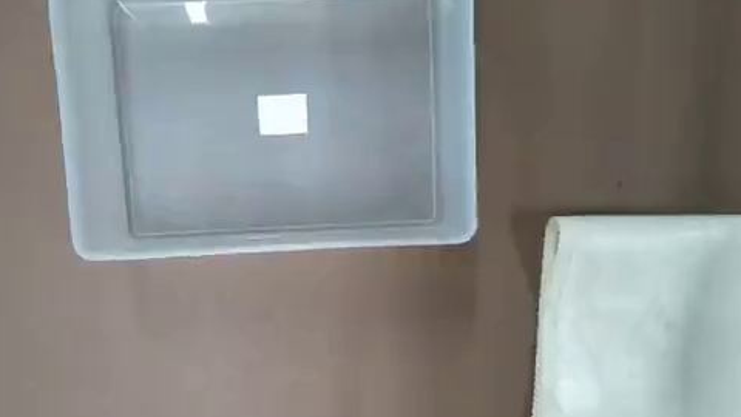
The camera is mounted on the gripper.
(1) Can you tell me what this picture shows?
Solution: A translucent plastic bin with a small white square in it sits on a brown surface, with a folded pale cloth to the lower right.
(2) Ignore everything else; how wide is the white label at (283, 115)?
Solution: 1.8 inches
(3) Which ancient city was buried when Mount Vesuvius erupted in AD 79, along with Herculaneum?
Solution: Pompeii was buried by the eruption.
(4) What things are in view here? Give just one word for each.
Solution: Bin, cloth, square
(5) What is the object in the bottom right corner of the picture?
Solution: a folded whitish cloth
